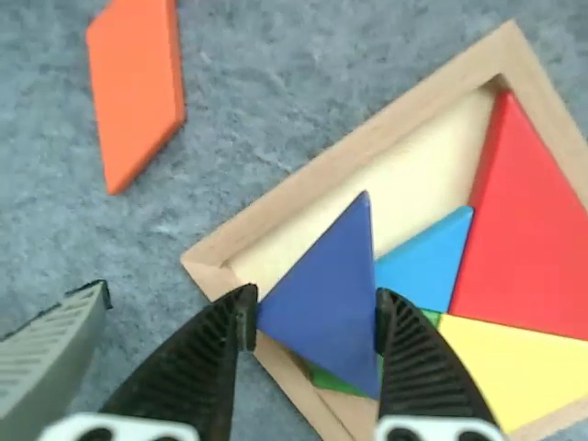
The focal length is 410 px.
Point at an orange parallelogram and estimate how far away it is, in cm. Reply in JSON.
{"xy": [136, 87], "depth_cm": 12.3}
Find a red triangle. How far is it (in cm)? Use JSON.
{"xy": [524, 239], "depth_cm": 12.2}
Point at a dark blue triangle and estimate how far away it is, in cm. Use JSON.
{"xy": [335, 266], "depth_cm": 11.0}
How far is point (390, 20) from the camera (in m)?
0.121
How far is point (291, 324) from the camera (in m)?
0.117
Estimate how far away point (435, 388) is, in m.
0.085
